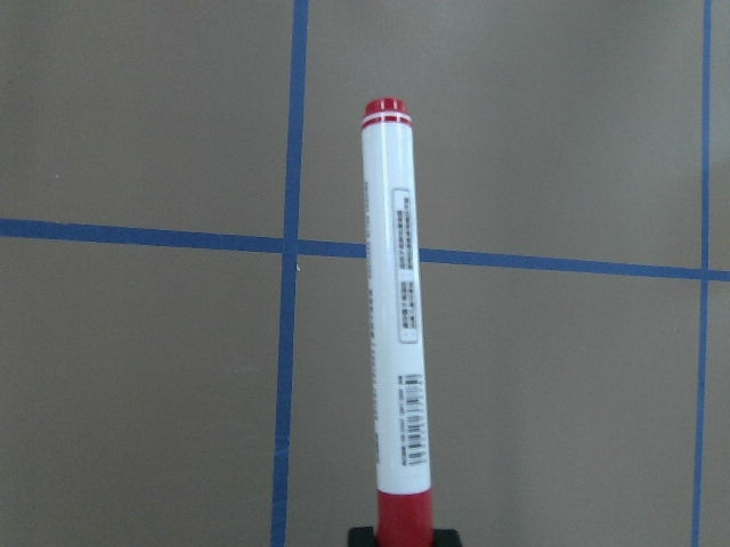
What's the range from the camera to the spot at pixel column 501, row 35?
422 mm
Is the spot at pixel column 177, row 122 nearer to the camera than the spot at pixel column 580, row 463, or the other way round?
the spot at pixel column 177, row 122
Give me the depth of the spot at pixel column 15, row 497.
300 mm
